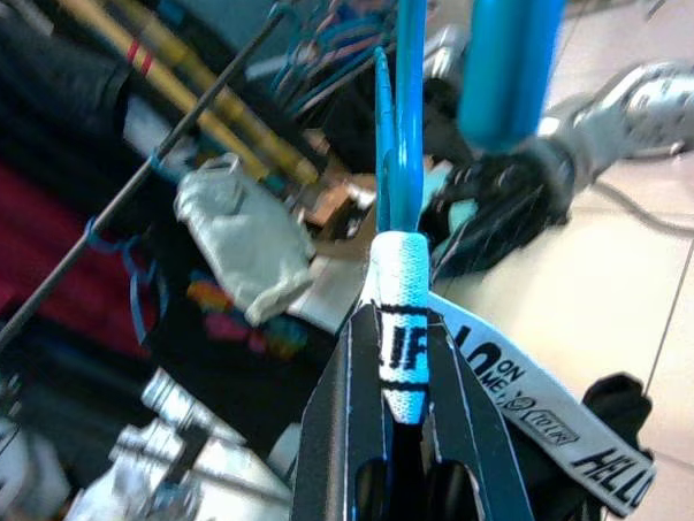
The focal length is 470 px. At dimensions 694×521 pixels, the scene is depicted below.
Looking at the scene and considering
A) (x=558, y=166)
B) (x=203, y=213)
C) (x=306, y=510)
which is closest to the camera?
(x=306, y=510)

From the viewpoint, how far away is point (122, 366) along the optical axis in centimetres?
86.5

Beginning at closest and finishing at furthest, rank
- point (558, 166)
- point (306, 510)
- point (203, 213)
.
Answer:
point (306, 510)
point (558, 166)
point (203, 213)

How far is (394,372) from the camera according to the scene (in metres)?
0.075

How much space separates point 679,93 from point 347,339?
327 mm

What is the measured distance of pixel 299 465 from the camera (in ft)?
0.229

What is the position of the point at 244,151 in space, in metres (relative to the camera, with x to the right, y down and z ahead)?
(-0.187, -0.200, 0.853)

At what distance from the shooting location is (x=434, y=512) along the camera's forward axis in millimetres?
68

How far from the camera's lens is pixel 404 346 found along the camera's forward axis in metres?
0.076

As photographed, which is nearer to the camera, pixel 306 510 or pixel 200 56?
pixel 306 510

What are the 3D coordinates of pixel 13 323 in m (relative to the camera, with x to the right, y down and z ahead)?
(-0.429, 0.081, 0.606)

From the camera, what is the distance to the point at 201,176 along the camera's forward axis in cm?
75.1

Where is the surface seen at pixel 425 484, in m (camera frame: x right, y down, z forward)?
(0.012, 0.034, 0.070)

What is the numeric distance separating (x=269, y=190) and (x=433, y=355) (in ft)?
2.801

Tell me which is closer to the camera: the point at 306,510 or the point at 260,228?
the point at 306,510

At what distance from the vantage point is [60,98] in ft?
2.360

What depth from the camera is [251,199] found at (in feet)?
2.615

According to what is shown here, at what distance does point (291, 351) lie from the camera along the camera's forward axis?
92.1 cm

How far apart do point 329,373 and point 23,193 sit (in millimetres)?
897

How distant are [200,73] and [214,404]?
55.4cm

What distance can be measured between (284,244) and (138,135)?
0.298m

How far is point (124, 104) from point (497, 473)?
0.810 meters

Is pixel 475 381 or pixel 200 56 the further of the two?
pixel 200 56
